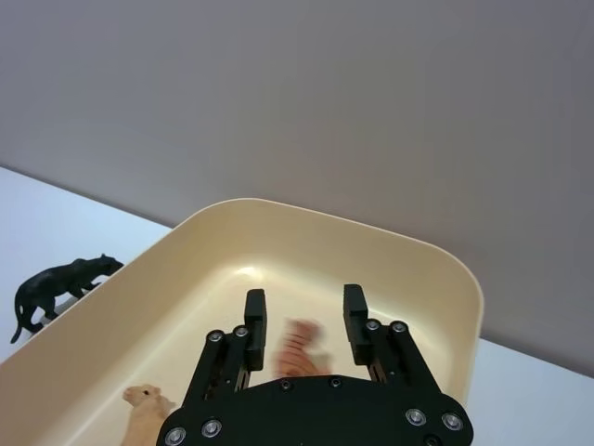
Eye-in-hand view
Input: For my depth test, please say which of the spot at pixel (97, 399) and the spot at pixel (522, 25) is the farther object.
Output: The spot at pixel (97, 399).
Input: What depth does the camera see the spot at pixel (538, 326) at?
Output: About 11.0 in.
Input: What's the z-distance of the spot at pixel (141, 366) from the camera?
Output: About 11.9 in.
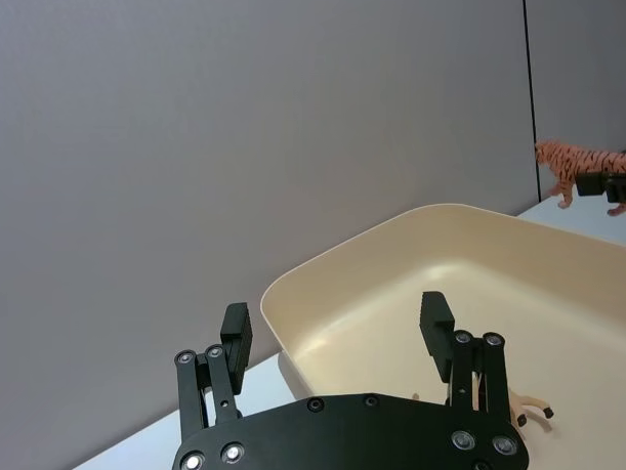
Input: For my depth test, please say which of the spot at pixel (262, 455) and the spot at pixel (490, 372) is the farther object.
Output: The spot at pixel (490, 372).
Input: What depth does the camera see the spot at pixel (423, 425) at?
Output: About 4.5 in.
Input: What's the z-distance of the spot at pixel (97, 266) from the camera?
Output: About 12.8 in.
